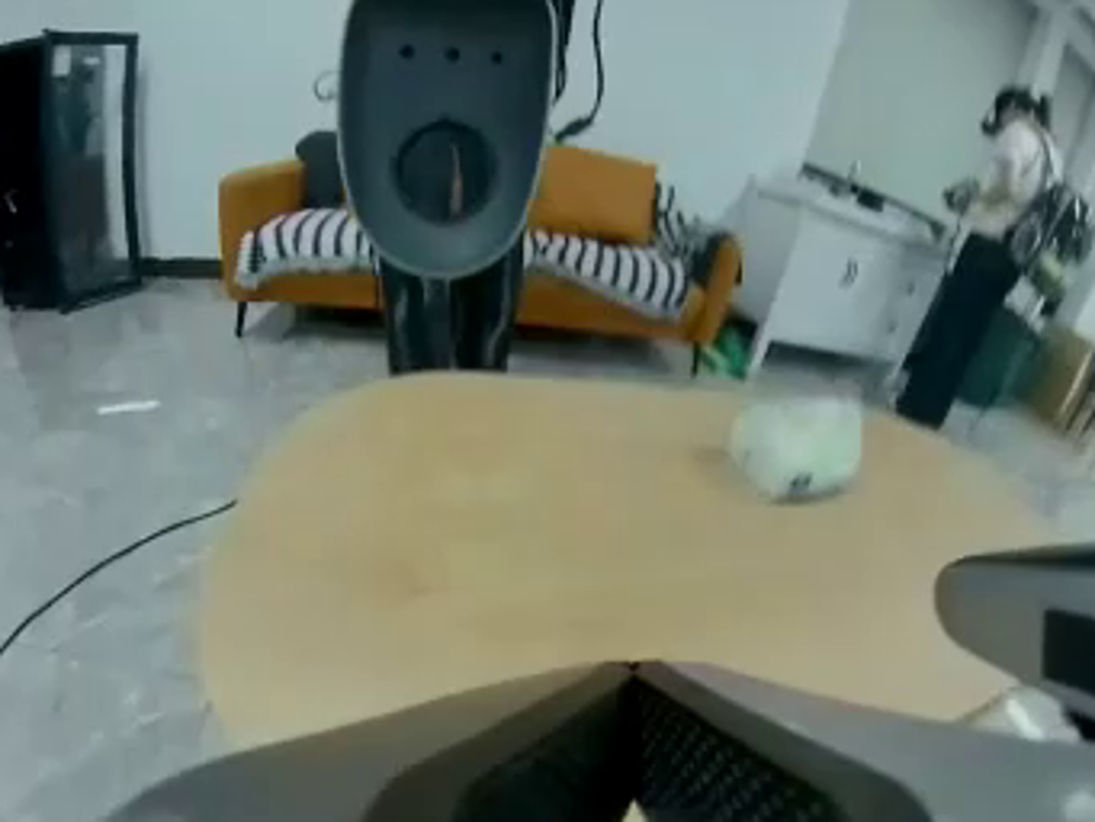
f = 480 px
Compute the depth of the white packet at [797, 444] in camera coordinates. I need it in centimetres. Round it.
I'd estimate 50 centimetres.
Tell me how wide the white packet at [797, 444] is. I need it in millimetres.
It's about 116 millimetres across.
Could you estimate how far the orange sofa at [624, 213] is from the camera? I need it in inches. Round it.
Maybe 74 inches.
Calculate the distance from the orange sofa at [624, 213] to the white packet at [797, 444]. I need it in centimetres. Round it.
The distance is about 163 centimetres.
